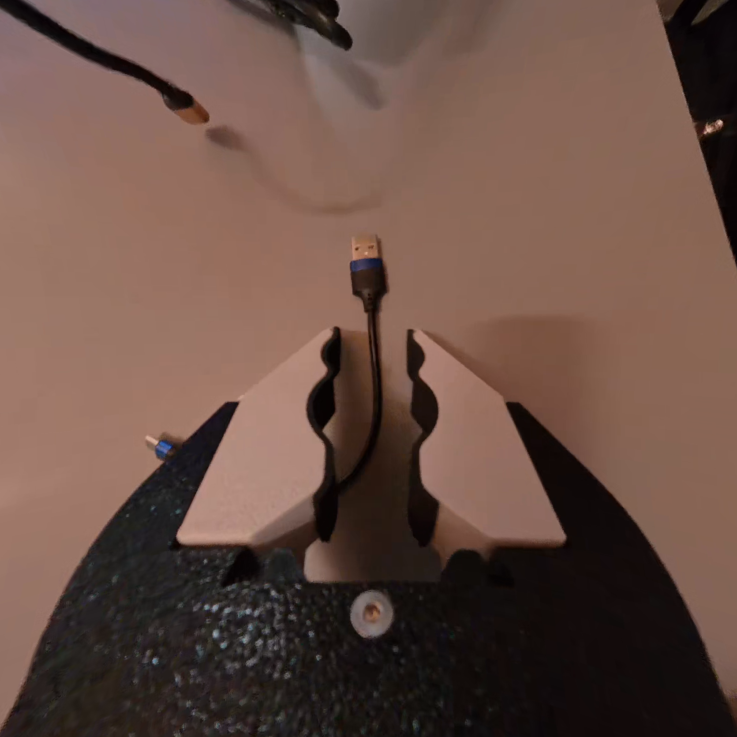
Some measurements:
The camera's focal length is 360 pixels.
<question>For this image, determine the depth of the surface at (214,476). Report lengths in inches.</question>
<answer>3.0 inches.</answer>
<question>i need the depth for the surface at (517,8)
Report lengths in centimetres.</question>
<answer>18.0 centimetres.</answer>
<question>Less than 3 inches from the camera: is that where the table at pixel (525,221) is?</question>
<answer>No.</answer>
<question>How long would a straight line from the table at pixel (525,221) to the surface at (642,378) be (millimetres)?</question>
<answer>85 millimetres.</answer>
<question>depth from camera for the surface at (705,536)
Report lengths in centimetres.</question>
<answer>13.4 centimetres.</answer>
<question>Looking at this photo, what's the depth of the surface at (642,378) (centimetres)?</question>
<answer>14.6 centimetres.</answer>
